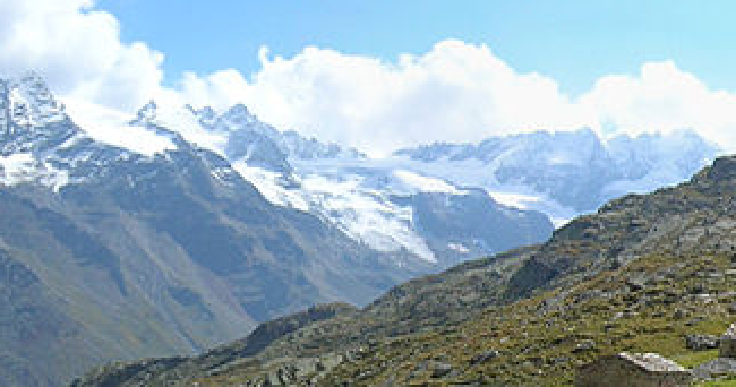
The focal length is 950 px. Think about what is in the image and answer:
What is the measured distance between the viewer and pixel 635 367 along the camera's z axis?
49888mm

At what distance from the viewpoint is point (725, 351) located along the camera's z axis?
5979 centimetres

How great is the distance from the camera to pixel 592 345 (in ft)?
242

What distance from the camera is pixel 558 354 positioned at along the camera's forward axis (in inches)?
2879
